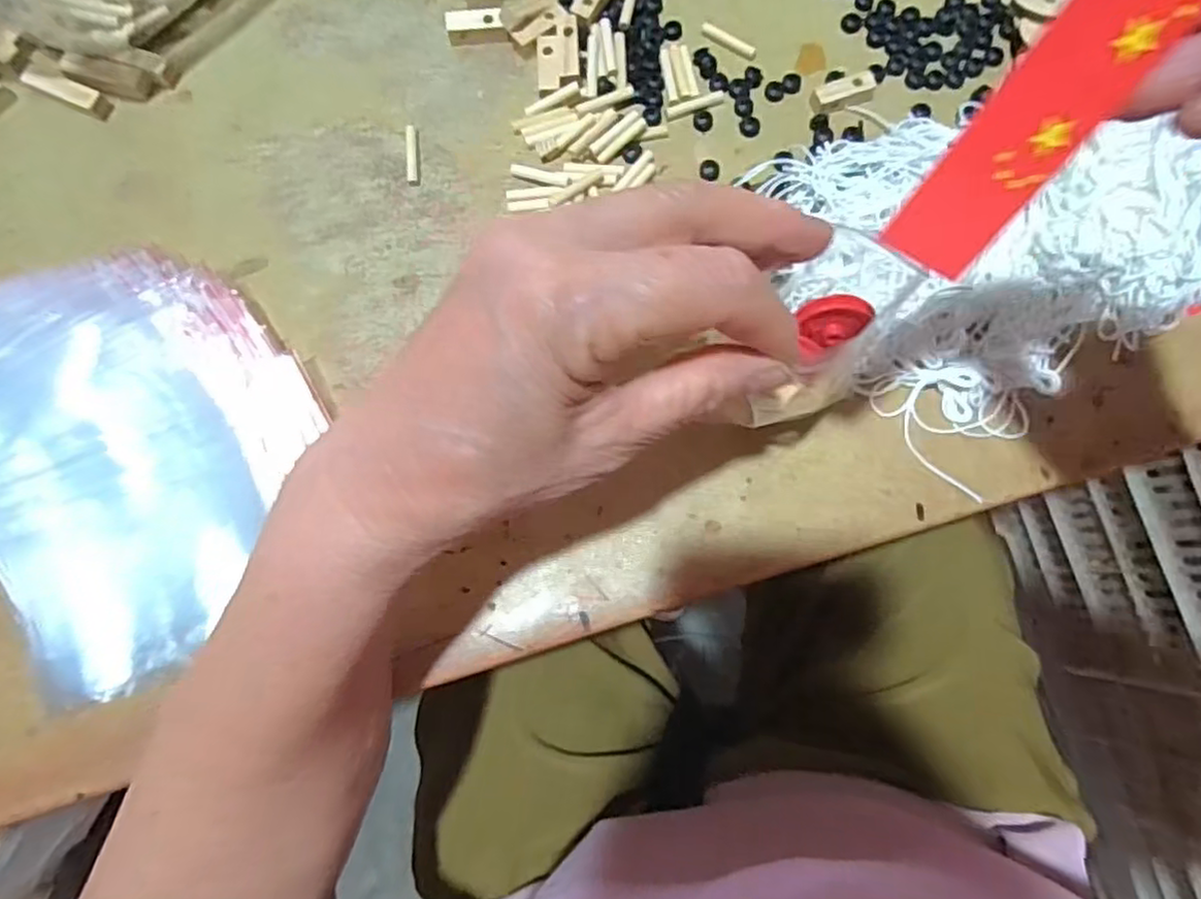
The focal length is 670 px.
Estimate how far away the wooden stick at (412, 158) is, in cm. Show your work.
Edges: (410, 124), (412, 184)
Real span: about 3.0 cm
Span in the image = sqrt((412 - 410)^2 + (184 - 124)^2) = 60 px
Depth = focal length * real span / span in the image = 670 * 3.0 / 60 = 33.5 cm
